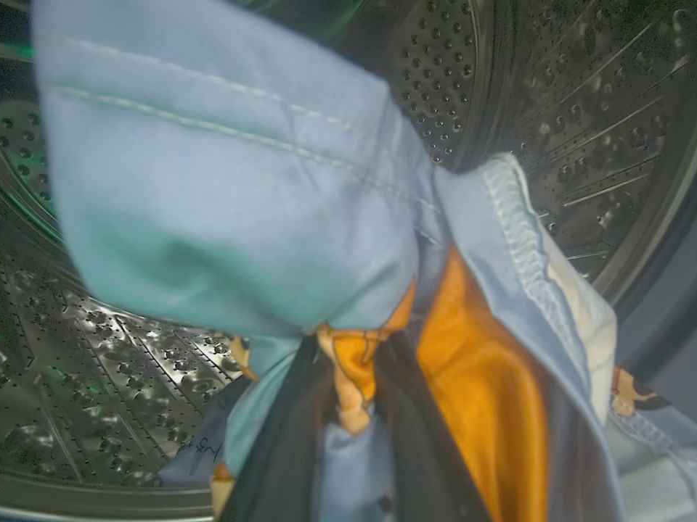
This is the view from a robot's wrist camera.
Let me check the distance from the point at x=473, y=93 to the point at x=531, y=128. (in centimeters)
around 7.7 cm
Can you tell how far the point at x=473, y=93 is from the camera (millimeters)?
around 369 mm
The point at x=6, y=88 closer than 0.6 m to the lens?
yep
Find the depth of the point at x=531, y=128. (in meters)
around 0.331 m
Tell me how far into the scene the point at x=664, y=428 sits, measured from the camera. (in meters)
around 0.097 m
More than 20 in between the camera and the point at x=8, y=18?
nope
